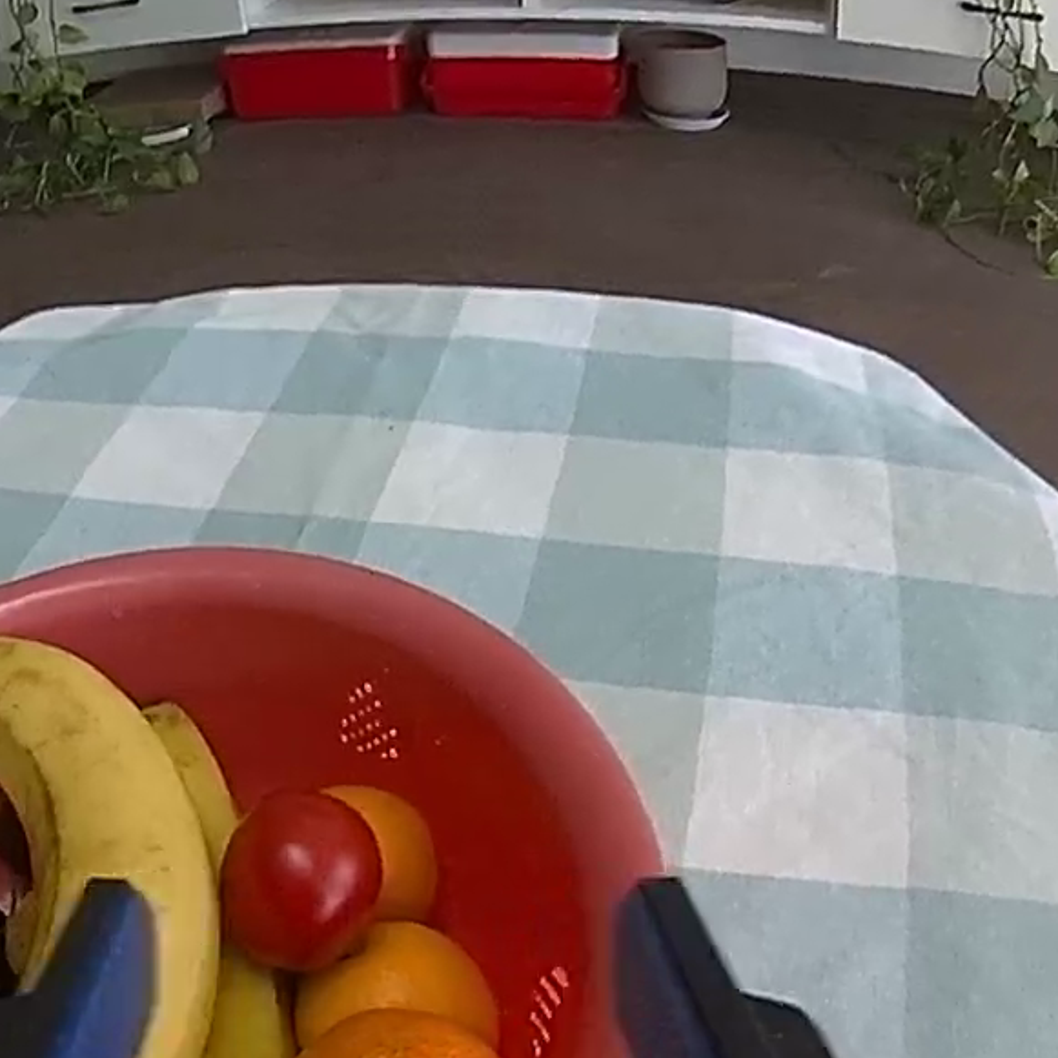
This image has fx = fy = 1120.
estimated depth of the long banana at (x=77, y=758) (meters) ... 0.201
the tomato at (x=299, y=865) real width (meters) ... 0.028
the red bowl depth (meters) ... 0.249
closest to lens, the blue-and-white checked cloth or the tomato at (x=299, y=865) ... tomato
